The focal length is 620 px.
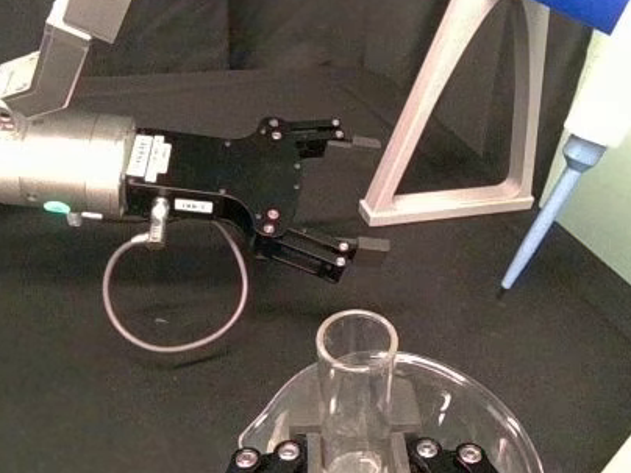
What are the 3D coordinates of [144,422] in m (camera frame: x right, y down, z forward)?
(-0.094, 0.102, 0.341)

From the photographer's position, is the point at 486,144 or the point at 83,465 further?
the point at 486,144

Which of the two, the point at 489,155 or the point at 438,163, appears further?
the point at 489,155

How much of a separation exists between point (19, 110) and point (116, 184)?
6.0 cm

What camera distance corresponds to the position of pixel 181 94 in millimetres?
696

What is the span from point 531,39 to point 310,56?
0.39 metres

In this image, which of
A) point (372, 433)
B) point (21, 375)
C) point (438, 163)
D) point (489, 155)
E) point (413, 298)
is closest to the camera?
point (372, 433)

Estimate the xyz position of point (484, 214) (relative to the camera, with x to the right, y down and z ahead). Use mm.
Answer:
(152, -20, 555)

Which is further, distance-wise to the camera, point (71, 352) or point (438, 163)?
point (438, 163)

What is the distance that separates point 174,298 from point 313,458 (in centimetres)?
29.5

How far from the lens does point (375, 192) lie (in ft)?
1.68

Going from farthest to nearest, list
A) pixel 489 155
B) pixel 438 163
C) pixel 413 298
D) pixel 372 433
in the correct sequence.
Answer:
1. pixel 489 155
2. pixel 438 163
3. pixel 413 298
4. pixel 372 433

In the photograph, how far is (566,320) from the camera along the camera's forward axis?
452 mm

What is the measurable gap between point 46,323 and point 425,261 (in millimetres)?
279

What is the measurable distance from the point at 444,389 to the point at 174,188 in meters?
0.19

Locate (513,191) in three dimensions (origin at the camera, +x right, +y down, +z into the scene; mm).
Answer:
(180, -42, 563)

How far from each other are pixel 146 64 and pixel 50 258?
1.196 ft

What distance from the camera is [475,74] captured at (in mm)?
850

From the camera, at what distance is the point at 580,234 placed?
911 mm

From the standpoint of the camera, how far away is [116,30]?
24.2 cm

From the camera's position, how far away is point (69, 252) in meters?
0.45

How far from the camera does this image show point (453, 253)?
1.649 ft

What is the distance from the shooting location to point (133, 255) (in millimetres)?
451
